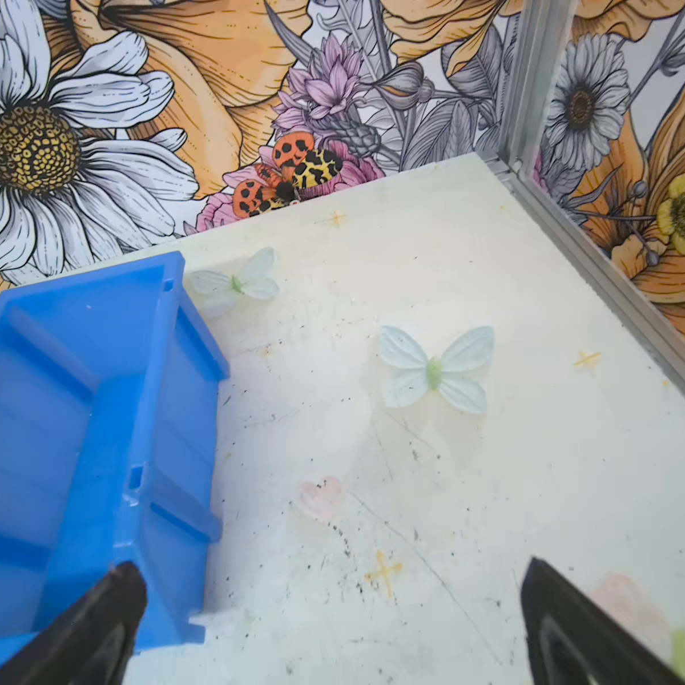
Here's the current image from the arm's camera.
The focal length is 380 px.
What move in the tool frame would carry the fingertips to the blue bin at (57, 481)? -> left: 22.2 centimeters; down: 13.7 centimeters; forward: 17.9 centimeters
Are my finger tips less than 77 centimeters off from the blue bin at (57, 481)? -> yes
